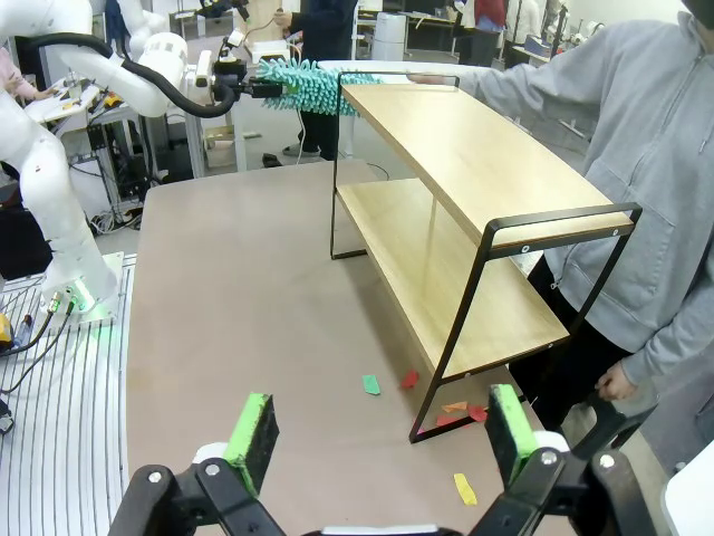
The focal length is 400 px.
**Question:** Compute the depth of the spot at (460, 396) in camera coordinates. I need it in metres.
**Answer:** 0.579 m

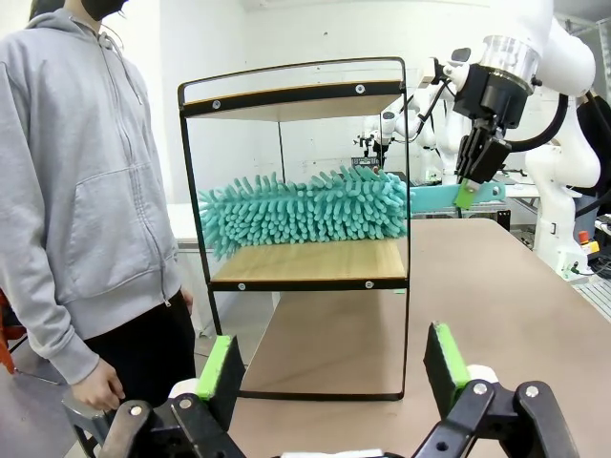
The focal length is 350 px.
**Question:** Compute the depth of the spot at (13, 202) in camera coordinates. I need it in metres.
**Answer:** 0.349 m

